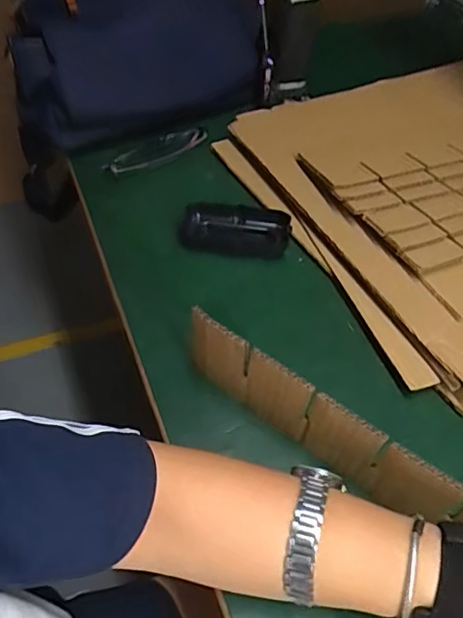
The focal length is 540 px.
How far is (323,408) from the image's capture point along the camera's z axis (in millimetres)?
376

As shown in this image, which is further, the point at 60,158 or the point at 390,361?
the point at 60,158

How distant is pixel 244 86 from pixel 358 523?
0.544m

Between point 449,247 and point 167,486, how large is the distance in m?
0.350

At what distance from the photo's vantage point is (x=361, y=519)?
0.298 metres

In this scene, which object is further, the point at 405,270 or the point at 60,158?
the point at 60,158

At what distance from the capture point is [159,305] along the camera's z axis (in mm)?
555

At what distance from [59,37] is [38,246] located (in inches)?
20.14

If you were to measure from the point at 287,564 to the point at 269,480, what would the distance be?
0.047m

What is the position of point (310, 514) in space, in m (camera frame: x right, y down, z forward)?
(0.044, 0.116, 0.302)

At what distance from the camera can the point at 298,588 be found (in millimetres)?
297

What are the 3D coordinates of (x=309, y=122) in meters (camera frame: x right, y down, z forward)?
(0.092, -0.220, 0.634)

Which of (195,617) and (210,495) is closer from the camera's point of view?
(210,495)

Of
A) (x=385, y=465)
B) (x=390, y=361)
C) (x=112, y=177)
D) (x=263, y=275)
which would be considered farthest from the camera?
(x=112, y=177)

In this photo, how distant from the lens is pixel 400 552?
0.287 m

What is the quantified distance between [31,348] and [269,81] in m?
0.887

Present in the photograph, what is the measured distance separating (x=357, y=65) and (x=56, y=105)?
436mm

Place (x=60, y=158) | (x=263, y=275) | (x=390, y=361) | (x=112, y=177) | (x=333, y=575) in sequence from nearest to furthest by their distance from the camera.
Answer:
1. (x=333, y=575)
2. (x=390, y=361)
3. (x=263, y=275)
4. (x=112, y=177)
5. (x=60, y=158)

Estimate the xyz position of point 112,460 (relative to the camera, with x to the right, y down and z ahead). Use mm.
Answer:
(-71, 90, 318)

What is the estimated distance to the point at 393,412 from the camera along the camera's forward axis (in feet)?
1.526

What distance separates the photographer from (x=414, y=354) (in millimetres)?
465

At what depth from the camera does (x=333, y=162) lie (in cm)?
64.6

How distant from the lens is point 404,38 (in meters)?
0.802
